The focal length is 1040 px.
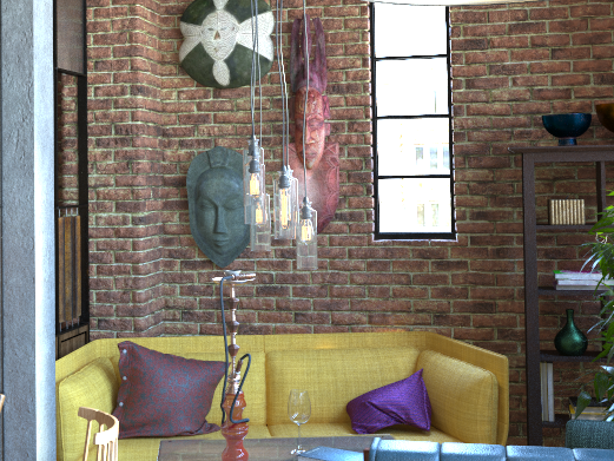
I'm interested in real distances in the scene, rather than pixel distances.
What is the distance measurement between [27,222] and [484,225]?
2.33 m

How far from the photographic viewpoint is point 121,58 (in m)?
5.19

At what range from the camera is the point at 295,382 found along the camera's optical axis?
509 centimetres

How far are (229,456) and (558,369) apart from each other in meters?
2.10

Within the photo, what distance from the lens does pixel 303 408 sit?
402cm

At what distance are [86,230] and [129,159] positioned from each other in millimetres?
423

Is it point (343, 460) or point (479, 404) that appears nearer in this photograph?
point (343, 460)

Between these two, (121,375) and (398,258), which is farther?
(398,258)

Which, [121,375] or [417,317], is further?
[417,317]

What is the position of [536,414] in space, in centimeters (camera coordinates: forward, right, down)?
(497, 104, 83)

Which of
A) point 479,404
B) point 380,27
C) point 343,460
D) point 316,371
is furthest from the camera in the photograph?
point 380,27

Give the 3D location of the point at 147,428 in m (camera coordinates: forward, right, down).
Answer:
(4.74, -0.72, 0.89)

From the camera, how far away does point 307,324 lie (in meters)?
5.48

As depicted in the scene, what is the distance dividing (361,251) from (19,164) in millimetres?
1978

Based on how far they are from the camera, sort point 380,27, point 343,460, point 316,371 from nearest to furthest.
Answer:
point 343,460
point 316,371
point 380,27

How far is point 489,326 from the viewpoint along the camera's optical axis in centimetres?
532

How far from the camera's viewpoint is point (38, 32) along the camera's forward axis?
408 centimetres

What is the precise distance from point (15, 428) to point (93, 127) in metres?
1.70

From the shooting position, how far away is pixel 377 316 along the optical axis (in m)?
5.41

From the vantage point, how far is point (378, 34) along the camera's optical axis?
5450 mm

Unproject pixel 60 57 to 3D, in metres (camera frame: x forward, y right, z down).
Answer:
(4.90, -1.19, -0.83)

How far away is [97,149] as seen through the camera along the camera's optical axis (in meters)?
5.23

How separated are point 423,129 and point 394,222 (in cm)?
51
